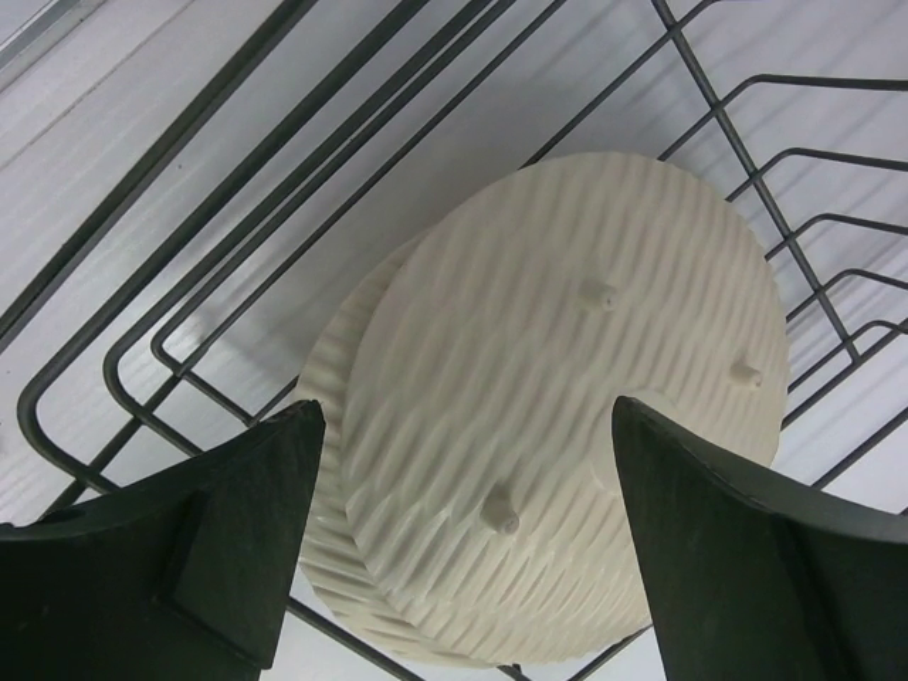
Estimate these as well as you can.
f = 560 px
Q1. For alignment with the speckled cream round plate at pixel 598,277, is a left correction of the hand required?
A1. No.

